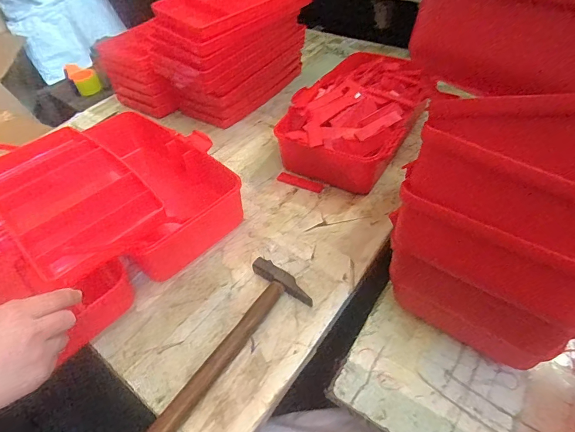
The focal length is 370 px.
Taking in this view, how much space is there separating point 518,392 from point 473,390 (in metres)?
0.050

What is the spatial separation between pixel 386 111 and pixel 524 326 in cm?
41.4

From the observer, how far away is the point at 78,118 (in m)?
0.890

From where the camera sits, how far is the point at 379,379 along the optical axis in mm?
452

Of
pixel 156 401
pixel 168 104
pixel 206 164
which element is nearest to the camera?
pixel 156 401

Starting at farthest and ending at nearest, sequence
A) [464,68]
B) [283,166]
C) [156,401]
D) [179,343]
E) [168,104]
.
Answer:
[168,104] → [283,166] → [464,68] → [179,343] → [156,401]

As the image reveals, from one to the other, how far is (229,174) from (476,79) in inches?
15.16

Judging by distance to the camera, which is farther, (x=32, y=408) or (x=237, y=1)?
(x=237, y=1)

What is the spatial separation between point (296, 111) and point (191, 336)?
0.416 meters

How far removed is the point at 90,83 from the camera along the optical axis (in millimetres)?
1288

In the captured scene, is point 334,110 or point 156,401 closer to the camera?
point 156,401

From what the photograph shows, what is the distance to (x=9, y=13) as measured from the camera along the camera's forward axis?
5.924 feet

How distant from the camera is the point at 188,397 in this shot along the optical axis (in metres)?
0.425

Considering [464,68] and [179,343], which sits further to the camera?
[464,68]

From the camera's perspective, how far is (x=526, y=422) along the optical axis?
0.411m

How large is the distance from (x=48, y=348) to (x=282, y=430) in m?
0.313

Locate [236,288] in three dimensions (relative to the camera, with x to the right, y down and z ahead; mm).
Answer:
(-73, 105, 530)

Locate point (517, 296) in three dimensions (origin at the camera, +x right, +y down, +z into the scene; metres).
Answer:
(0.204, 0.071, 0.324)

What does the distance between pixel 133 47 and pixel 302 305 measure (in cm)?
62.0

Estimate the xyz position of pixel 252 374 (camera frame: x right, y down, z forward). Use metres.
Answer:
(-0.043, 0.192, 0.443)

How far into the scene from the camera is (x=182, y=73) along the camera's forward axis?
0.731 m

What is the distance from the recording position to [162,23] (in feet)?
2.198

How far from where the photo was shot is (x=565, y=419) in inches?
16.12
